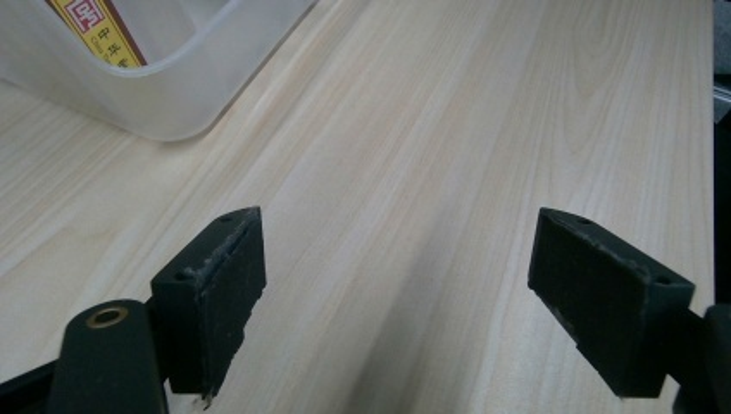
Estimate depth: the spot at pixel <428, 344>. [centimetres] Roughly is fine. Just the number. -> 14
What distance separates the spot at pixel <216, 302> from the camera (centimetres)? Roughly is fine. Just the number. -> 7
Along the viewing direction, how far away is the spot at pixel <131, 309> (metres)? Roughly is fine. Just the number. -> 0.07
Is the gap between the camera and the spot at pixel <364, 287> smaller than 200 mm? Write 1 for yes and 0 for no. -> 1
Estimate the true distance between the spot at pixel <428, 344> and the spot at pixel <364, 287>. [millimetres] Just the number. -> 33
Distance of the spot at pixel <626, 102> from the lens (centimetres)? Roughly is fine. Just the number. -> 21
